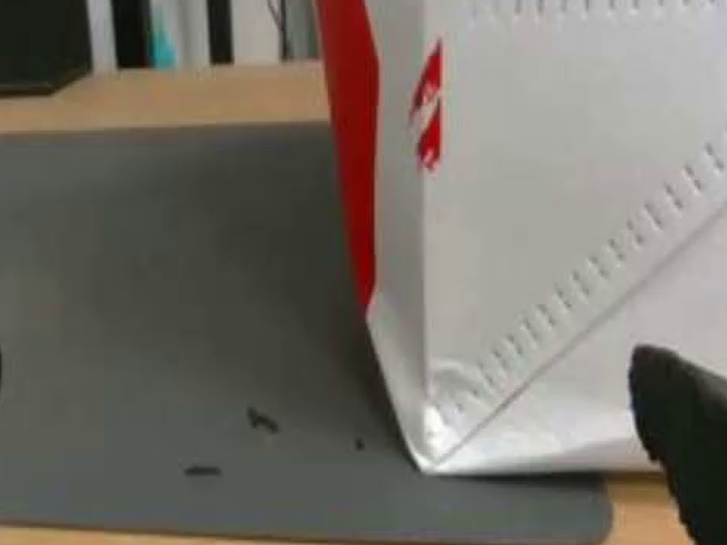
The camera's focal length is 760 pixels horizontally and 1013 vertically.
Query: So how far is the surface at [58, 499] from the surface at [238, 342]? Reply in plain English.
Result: It comes to 9.5 cm.
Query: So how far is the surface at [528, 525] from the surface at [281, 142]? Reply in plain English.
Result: It comes to 34.2 cm.
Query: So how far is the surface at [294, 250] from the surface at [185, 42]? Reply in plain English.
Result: It comes to 112.5 cm.
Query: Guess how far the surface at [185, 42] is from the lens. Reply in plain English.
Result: That's 141.1 cm.
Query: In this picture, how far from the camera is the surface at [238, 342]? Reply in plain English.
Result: Looks like 29.9 cm.
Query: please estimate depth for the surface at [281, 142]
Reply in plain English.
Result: Around 52.8 cm.
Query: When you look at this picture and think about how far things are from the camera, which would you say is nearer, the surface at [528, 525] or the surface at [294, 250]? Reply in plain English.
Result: The surface at [528, 525] is nearer the lens.
